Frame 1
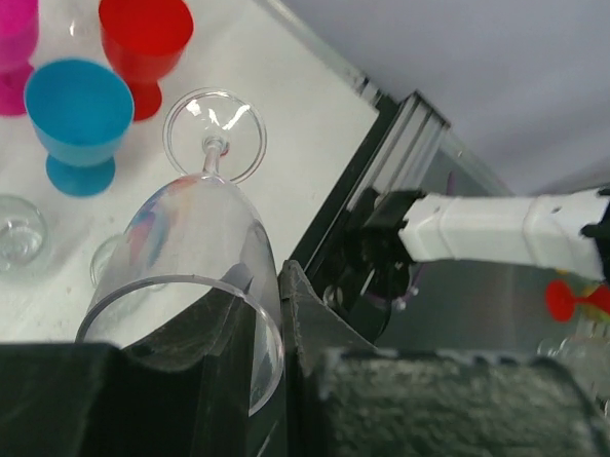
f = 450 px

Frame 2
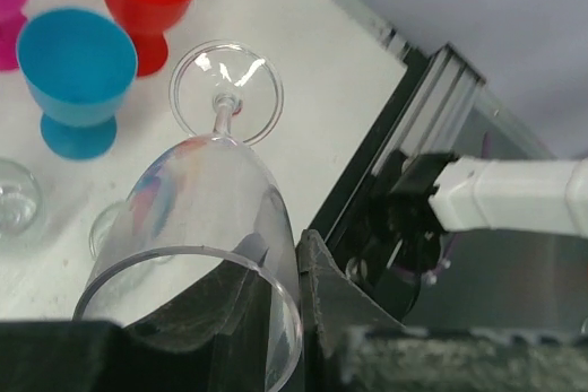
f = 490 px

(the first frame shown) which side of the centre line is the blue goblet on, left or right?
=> Left.
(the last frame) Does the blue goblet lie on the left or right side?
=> Left.
